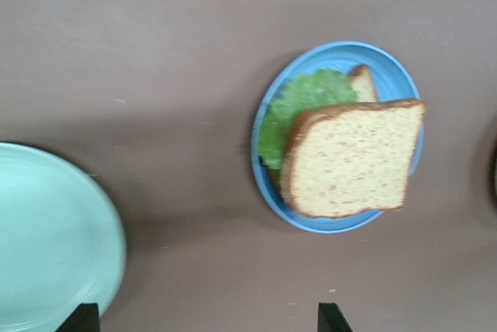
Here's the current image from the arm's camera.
Operator question: is the sandwich seen at <352, 169> on the right of the gripper? Write 1 for yes and 0 for no.
Answer: 1
Quick one: in the hand's frame, is the sandwich seen at <352, 169> up or down from the tool line, and how far (centimetres)? Use a full sentence.
Answer: To bring the jaws onto the sandwich seen at <352, 169> vertically in the wrist view, the gripper should travel 4.7 centimeters up.
After a 35 centimeters push forward along its pointing axis, is the end effector still shy of the sandwich seen at <352, 169>? Write 1 for yes and 0 for no.
Answer: 0
